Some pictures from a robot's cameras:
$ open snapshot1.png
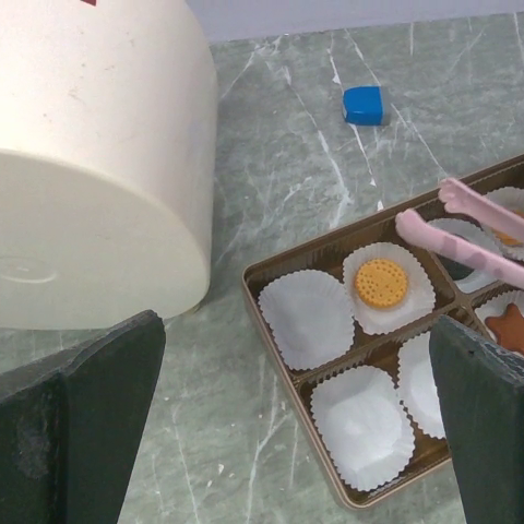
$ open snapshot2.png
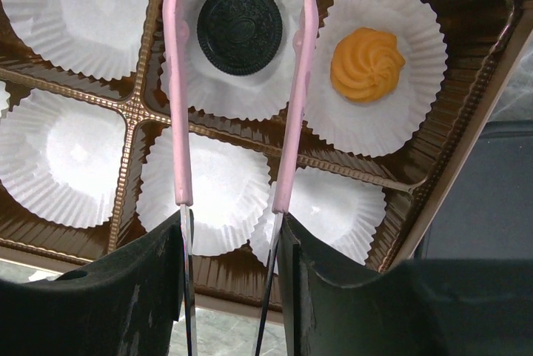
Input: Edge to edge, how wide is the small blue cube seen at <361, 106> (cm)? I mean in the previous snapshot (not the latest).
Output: About 4.6 centimeters, judging by the image.
